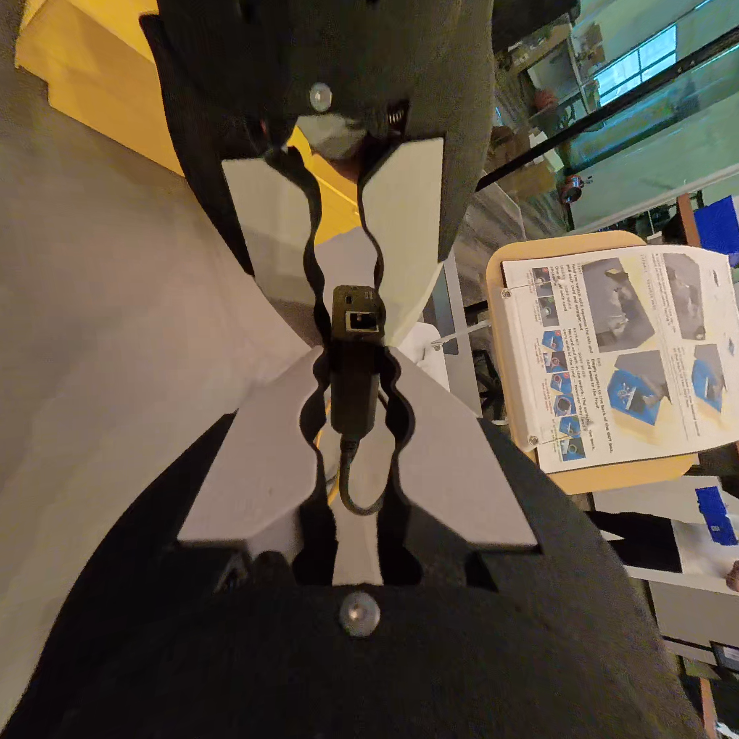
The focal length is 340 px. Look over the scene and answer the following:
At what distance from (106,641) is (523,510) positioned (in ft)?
0.243

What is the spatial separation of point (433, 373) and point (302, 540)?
557 mm

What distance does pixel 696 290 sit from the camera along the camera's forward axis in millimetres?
507

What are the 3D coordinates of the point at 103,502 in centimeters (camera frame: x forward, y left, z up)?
(23.6, 19.5, -9.7)

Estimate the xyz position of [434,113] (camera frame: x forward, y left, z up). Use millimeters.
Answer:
(101, -18, 73)

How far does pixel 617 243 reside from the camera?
489 millimetres

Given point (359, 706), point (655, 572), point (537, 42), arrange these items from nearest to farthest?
point (359, 706) < point (655, 572) < point (537, 42)

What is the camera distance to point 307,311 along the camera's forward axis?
0.145 m

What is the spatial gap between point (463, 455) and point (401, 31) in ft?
0.344

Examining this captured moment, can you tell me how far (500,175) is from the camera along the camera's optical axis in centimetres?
179.5

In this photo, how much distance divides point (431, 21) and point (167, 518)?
12.8 centimetres

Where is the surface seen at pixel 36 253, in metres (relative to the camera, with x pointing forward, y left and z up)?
(0.237, 0.240, 0.083)

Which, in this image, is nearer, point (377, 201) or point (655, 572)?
point (377, 201)

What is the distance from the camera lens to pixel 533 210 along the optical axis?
4.760m

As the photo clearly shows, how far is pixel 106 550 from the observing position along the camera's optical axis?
58mm

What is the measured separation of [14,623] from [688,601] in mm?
6038

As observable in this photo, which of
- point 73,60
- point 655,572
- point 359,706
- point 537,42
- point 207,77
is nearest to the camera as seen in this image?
point 359,706

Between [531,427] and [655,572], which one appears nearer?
[531,427]

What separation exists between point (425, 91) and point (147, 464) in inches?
11.66

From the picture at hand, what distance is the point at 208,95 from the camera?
0.315 feet

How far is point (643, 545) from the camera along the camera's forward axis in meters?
2.124

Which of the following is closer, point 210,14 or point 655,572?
point 210,14

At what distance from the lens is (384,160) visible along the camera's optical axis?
0.358 feet
